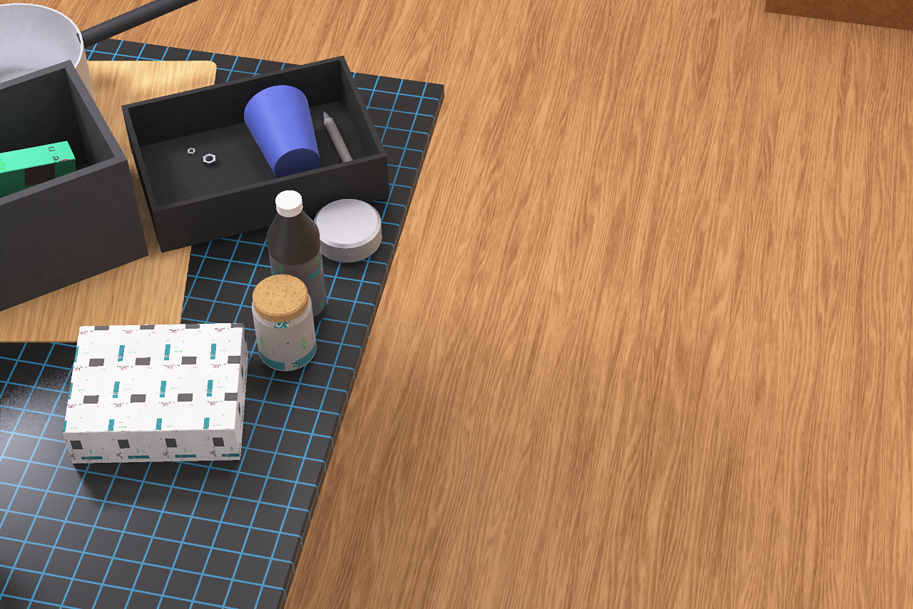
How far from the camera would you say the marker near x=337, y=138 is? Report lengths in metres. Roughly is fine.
2.2 m
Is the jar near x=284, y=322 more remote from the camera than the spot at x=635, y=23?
no
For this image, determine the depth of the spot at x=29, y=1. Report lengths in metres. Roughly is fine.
3.6 m
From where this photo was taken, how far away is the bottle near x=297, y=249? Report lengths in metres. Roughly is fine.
1.9 m
